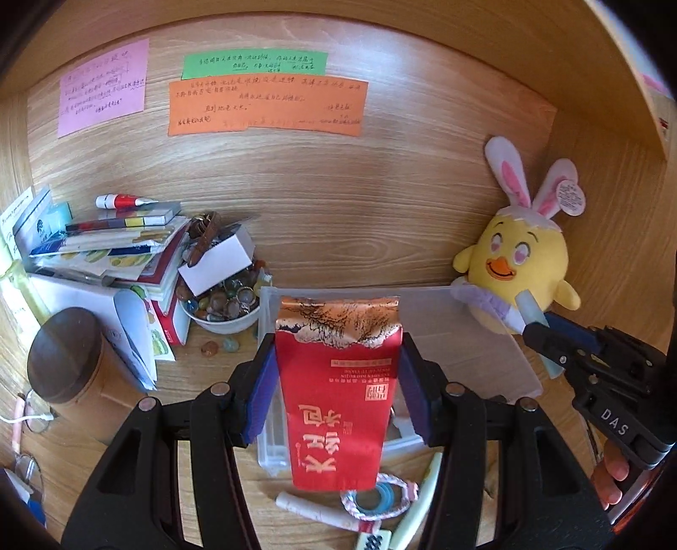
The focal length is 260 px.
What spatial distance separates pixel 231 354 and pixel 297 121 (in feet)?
0.855

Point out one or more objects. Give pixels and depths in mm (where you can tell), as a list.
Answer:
- clear plastic box (466, 322)
- wooden desk (203, 381): 230 mm
- yellow chick plush (516, 262): 269 mm
- red foil packet (339, 398): 105 mm

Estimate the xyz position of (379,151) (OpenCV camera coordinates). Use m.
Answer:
(0.047, -0.140, 0.271)

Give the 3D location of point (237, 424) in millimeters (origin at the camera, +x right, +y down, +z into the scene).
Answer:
(-30, 45, 64)

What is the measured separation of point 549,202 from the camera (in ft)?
0.864

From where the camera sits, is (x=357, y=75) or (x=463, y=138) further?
(x=463, y=138)

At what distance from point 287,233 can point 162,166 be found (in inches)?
6.84

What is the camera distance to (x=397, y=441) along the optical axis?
0.145m

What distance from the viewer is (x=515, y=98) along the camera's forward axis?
235 mm

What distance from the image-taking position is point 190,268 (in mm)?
224

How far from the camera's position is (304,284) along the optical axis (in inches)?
14.15

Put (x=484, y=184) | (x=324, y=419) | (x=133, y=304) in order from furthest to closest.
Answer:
(x=484, y=184)
(x=133, y=304)
(x=324, y=419)

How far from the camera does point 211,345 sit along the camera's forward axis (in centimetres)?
26.0

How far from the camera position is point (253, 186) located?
0.267 m

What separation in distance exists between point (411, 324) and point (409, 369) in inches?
9.12

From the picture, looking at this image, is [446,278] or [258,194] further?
[446,278]

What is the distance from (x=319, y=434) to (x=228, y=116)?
0.278 metres

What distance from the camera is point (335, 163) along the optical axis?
0.892 ft
